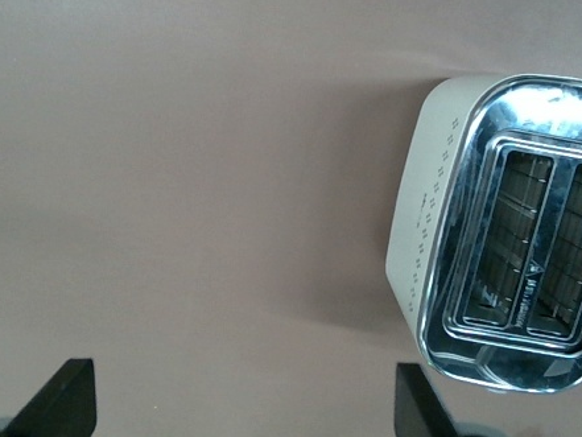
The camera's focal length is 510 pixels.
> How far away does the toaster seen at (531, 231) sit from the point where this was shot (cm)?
39.8 cm.
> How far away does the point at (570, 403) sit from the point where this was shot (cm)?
62.6 cm.
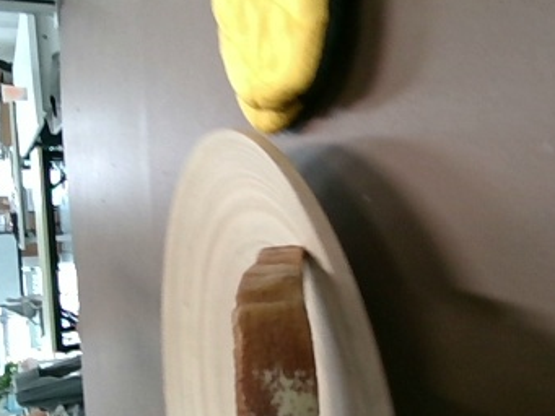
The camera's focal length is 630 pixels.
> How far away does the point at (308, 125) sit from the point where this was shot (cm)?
31.4 cm.
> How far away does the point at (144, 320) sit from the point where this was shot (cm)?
70.6 cm.
